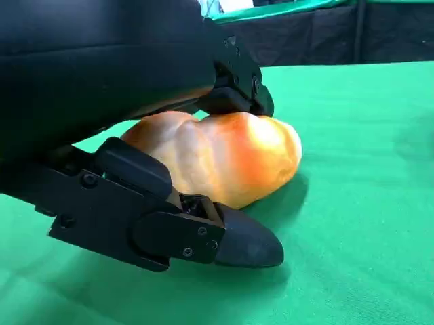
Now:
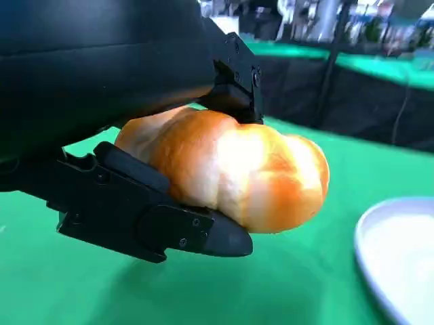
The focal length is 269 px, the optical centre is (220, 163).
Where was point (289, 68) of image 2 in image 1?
[315, 18]
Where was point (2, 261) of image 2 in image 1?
hidden
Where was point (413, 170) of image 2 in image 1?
out of view
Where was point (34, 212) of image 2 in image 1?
hidden
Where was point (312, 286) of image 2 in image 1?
[414, 175]
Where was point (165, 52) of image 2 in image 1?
on the gripper
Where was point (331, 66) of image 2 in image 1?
[363, 4]
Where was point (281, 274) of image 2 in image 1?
[368, 170]
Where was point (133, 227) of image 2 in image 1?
on the gripper
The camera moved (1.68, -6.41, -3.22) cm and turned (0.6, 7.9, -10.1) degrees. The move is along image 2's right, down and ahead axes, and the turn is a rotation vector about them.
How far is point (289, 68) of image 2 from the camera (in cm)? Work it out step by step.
Match in image 1: (315, 18)
Lens distortion: small
Corrected for the turn = (315, 18) rotated by (-0.6, -7.9, 10.1) degrees = (297, 43)
Parallax in y = 43 - 68 = -25 px
Pixels from centre = 43 - 163 = -120 px
Depth = (focal length · move down - pixels from centre · move ahead) / parallax = (269 · (-6.41) - (-120) · (-3.22)) / (-25) = (-1724.29 - 386.4) / (-25) = -2110.69 / (-25) = 84.4 cm
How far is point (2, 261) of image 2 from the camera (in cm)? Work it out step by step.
Match in image 1: hidden, so can't triangulate
Depth ≈ 19.2 cm
